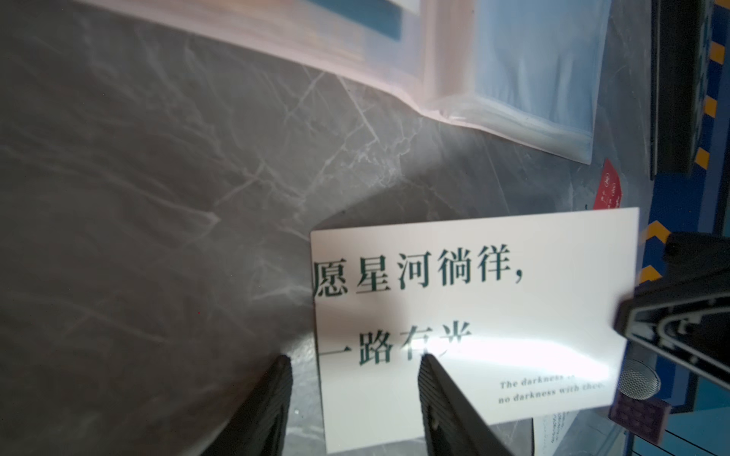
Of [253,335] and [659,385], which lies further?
[659,385]

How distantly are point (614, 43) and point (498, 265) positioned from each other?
0.318 m

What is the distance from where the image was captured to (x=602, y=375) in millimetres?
125

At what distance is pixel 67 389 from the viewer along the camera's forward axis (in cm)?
6.5

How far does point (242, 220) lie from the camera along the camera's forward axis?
84 millimetres

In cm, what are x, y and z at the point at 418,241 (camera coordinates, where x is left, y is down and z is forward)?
(-2.5, 0.7, 10.4)

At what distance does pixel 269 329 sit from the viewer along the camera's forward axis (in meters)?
0.093

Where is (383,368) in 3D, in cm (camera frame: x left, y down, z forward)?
(-1.1, 5.7, 10.9)

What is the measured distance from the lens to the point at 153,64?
0.223 feet

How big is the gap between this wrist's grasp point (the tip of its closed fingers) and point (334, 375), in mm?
17

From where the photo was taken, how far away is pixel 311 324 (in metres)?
0.102

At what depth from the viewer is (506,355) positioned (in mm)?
115

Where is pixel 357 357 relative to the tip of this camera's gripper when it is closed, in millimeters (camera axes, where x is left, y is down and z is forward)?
(0, 2, 11)

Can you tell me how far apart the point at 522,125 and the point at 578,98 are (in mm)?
83

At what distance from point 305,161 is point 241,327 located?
59 mm

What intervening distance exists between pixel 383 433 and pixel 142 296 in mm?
108

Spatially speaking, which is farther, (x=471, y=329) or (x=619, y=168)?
(x=619, y=168)

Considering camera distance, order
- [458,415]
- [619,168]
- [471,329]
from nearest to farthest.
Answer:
1. [458,415]
2. [471,329]
3. [619,168]

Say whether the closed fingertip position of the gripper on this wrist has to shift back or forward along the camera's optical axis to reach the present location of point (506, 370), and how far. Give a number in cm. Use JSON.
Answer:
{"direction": "forward", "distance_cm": 2.0}

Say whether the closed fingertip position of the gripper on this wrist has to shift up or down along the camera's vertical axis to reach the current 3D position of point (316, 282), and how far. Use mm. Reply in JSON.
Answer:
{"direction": "up", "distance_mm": 29}

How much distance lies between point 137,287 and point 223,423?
5.2 centimetres

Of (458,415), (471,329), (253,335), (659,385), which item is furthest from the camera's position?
(659,385)

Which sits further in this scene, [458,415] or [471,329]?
[471,329]

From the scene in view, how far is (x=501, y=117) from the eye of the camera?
0.420 ft

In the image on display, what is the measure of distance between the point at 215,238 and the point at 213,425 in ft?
0.194

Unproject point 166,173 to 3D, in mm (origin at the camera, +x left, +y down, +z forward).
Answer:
(54, -13, 72)

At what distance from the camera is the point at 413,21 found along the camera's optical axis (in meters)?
0.089
